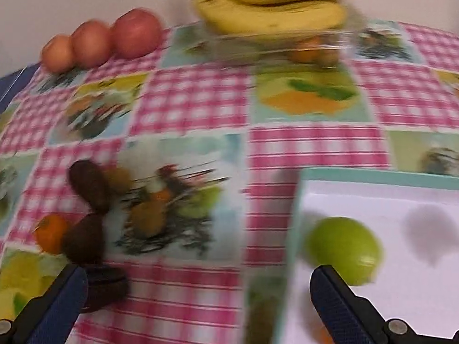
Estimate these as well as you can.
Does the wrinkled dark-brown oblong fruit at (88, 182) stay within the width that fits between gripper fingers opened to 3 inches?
Yes.
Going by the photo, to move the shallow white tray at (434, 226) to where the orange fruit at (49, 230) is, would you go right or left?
Left.
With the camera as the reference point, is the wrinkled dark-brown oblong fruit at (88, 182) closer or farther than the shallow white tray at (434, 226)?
Farther.
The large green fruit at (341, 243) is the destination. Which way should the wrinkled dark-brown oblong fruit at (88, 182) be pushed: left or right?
Right.
